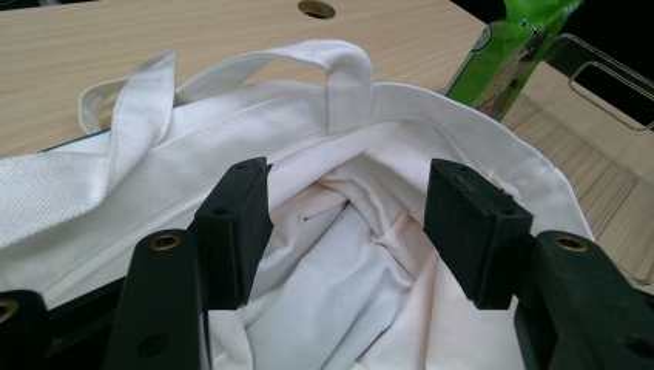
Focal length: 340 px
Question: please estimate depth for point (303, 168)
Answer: Roughly 18.8 cm

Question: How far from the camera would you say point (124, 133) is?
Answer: Roughly 13.2 cm

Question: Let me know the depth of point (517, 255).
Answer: Roughly 8.1 cm

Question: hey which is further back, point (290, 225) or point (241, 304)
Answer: Point (290, 225)

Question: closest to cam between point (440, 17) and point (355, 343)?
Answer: Point (355, 343)

